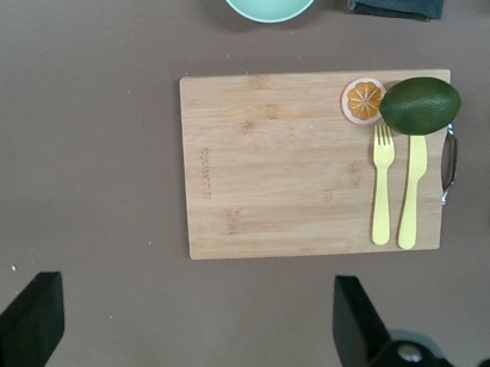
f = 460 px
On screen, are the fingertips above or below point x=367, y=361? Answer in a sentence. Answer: In the shot, the fingertips are above point x=367, y=361.
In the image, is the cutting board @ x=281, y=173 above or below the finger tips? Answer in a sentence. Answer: The cutting board @ x=281, y=173 appears above the finger tips in the image.
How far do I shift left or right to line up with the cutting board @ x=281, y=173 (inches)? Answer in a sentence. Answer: The TCP must translate sideways to align with the cutting board @ x=281, y=173, by 3.0 inches right.
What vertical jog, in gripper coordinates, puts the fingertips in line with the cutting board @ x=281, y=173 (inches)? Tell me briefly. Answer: You'd move 2.2 inches down.
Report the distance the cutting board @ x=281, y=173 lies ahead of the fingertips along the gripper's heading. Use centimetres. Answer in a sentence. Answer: Along the gripper's pointing direction, the cutting board @ x=281, y=173 lies ahead of the fingertips by 41.1 centimetres.
